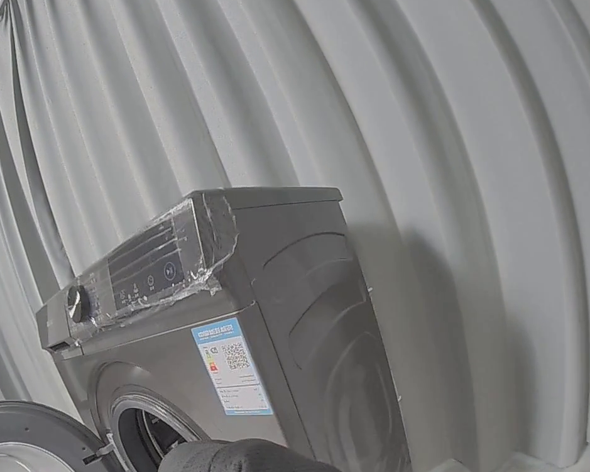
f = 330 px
1. Find the depth of the surface at (289, 229).
roughly 43.1cm
2. What is the distance between the surface at (170, 154) and the surface at (31, 73), measured point to point?
roughly 111.0cm
3. what is distance of the surface at (374, 261) to the camera
roughly 79.5cm
4. Which is closer: the surface at (165, 268), the surface at (253, 195)?
the surface at (165, 268)
5. How far from the camera would you say the surface at (31, 73) is?
roughly 131.6cm
6. Based on this photo, what's the distance between the surface at (430, 439) and the surface at (374, 261)?
roughly 53.5cm
7. i need the depth for the surface at (170, 154)
roughly 105.3cm
